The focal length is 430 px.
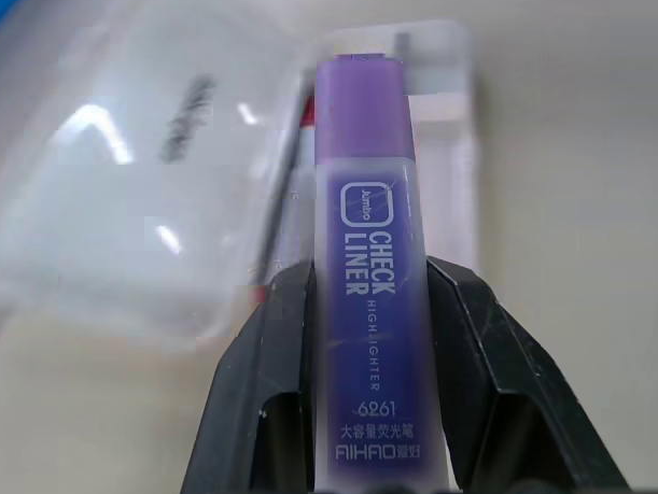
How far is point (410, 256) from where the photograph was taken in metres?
0.086

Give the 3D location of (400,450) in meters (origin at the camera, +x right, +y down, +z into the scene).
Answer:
(0.012, 0.035, 0.073)

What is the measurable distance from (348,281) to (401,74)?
5.8 cm

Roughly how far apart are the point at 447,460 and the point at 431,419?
0.038 ft

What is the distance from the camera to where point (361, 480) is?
7.2cm

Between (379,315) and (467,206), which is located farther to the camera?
(467,206)

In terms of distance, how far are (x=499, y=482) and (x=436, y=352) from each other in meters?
0.023

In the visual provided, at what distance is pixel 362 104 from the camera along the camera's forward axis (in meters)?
0.104

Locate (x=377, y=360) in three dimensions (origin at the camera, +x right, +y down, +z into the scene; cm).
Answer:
(0.9, 2.1, 7.8)

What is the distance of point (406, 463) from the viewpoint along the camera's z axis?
0.072 metres

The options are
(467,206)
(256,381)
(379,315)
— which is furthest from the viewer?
(467,206)

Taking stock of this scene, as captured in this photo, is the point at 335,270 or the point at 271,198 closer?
the point at 335,270

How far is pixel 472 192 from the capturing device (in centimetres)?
19.2

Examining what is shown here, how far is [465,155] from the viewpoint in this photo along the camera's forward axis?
0.668ft

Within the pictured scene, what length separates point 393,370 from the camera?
7.7cm

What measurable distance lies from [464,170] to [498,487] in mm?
159

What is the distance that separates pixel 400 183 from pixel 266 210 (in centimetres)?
11.7

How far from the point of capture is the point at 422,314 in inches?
3.23

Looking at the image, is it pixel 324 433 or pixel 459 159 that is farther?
pixel 459 159

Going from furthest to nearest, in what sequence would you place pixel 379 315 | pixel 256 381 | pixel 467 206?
pixel 467 206 > pixel 379 315 > pixel 256 381

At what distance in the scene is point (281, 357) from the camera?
0.063 metres

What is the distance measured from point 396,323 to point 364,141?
1.73 inches

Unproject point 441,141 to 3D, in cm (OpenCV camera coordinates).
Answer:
(5.6, -5.3, 21.1)
